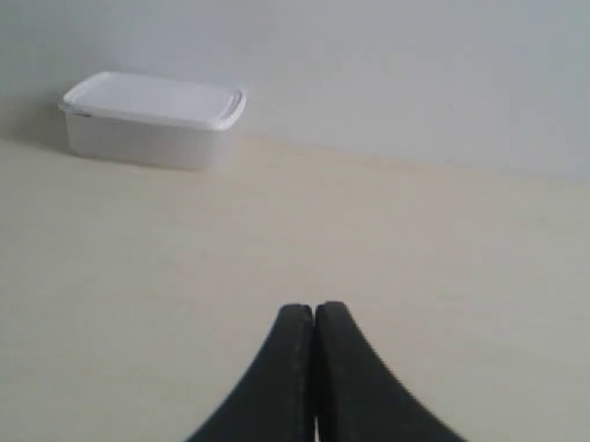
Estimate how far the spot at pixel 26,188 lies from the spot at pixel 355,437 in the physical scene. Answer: 550 mm
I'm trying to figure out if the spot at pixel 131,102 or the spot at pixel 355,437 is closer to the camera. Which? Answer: The spot at pixel 355,437
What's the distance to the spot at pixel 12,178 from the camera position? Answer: 563 mm
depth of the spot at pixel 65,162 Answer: 604 mm
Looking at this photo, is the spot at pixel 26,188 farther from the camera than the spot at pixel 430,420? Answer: Yes
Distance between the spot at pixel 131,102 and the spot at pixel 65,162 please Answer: 93 mm
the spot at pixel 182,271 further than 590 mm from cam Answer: No
